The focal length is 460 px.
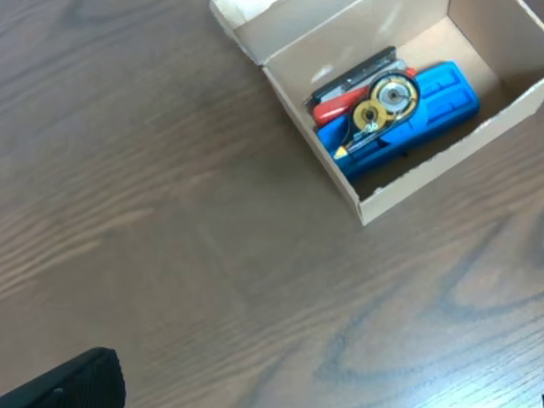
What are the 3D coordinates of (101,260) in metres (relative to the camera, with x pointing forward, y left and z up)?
(0.477, 0.166, -0.056)

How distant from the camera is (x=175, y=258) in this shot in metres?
0.459

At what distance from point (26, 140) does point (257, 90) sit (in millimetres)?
259

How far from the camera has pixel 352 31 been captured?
0.386 m

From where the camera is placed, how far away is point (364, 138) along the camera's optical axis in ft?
1.297

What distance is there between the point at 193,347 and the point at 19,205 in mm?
244

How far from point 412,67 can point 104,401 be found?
0.418m

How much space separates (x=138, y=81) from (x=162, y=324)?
0.255 m

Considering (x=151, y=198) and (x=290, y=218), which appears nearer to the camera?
(x=290, y=218)

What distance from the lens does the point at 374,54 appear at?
0.435 metres

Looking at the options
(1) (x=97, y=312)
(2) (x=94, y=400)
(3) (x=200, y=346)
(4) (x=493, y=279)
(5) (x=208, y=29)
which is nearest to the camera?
(2) (x=94, y=400)

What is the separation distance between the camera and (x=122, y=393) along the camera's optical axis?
0.101 metres

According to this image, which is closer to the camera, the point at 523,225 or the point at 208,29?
the point at 523,225

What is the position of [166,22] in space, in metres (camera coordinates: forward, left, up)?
(0.520, 0.112, 0.197)

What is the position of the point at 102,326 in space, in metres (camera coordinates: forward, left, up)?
(0.462, 0.160, -0.117)

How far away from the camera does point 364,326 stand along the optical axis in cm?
40.0

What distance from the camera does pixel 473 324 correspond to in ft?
1.238

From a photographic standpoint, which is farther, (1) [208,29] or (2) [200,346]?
(1) [208,29]

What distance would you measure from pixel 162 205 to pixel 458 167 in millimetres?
288

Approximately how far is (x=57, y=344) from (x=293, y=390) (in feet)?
0.772

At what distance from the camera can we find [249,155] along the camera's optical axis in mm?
462

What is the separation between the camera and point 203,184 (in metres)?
0.468

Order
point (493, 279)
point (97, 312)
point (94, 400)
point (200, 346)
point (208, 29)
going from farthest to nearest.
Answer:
point (208, 29)
point (97, 312)
point (200, 346)
point (493, 279)
point (94, 400)
